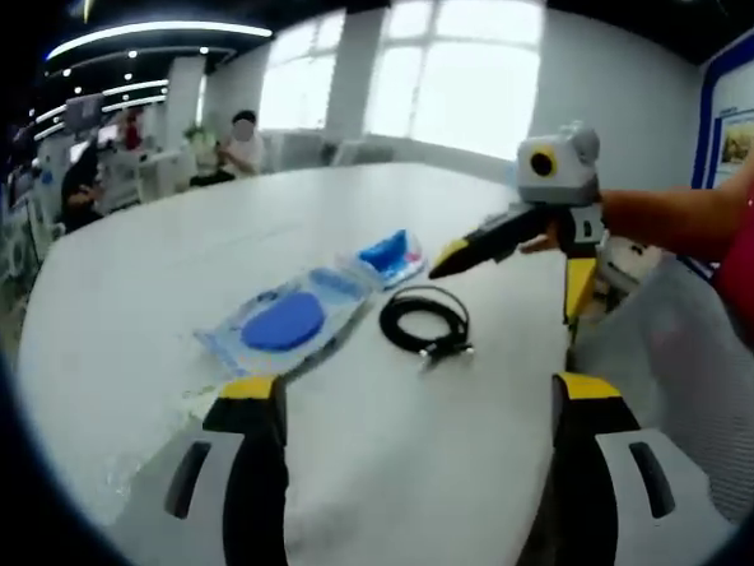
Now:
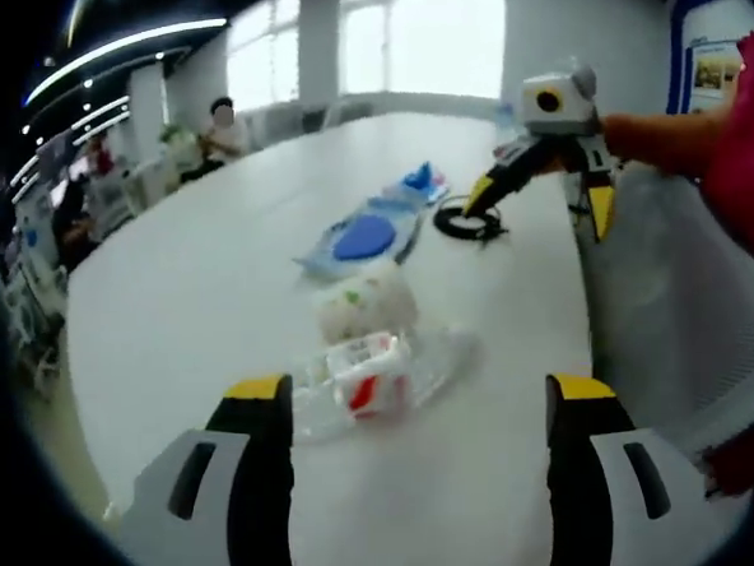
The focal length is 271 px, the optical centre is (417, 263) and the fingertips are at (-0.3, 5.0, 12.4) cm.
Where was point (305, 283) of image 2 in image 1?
[201, 364]
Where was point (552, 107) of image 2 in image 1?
[545, 171]
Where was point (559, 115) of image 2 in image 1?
[552, 180]
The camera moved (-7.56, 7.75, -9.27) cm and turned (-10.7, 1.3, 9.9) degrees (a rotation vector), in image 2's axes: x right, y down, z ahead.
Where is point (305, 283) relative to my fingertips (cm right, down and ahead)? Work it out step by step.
Same point in image 1: (201, 364)
Lens distortion: too large to triangulate
Depth by eye ≈ 31.3 cm
Right of the camera ≈ -13.8 cm
Down from the camera ≈ 2.5 cm
From the fingertips = (right, down, depth) - fingertips = (-13.8, 2.5, 31.3) - (-0.3, 5.0, 12.4) = (-13.5, -2.5, 18.9) cm
If I closed now, would that point be between the fingertips? no
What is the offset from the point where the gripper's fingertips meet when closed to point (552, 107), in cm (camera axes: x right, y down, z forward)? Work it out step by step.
Same point in image 1: (545, 171)
Lens distortion: too large to triangulate
Depth by eye ≈ 21.2 cm
Right of the camera ≈ 13.4 cm
Down from the camera ≈ -15.4 cm
From the fingertips = (right, down, depth) - fingertips = (13.4, -15.4, 21.2) - (-0.3, 5.0, 12.4) = (13.7, -20.4, 8.8) cm
If I closed now, would that point be between the fingertips? no
